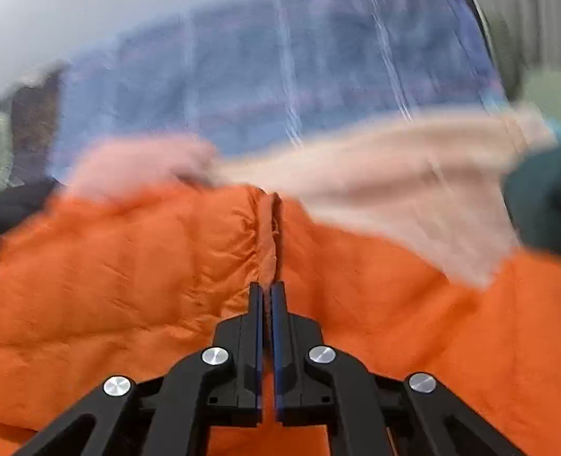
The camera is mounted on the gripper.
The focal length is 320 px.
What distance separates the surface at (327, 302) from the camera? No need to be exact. 22 cm
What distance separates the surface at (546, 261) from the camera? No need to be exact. 16 cm
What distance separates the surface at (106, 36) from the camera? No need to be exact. 96 cm
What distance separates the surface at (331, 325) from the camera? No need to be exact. 21 cm
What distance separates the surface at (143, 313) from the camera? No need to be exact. 18 cm
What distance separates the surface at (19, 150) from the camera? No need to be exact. 101 cm
